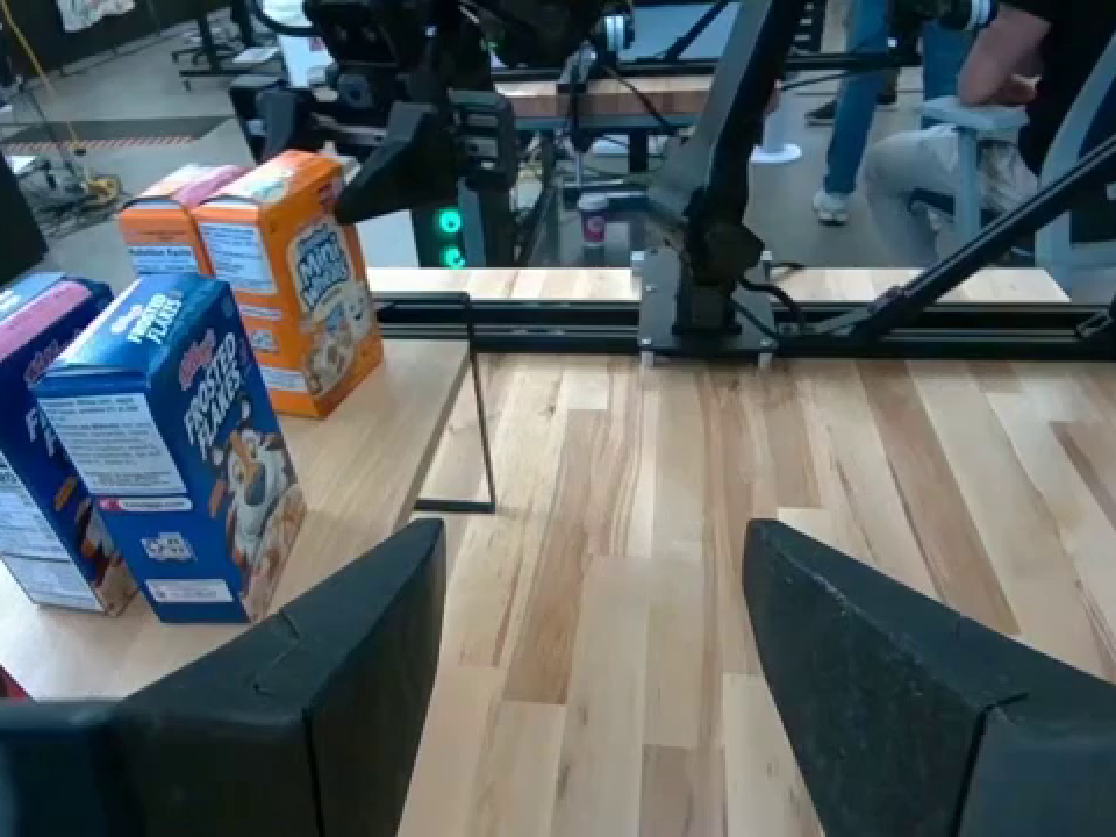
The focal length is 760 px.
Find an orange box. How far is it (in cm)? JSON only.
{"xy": [156, 229], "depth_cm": 36.5}
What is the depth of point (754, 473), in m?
0.582
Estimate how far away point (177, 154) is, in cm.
431.4
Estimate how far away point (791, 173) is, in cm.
350.7
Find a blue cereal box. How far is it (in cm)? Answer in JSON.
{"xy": [152, 396], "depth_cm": 24.2}
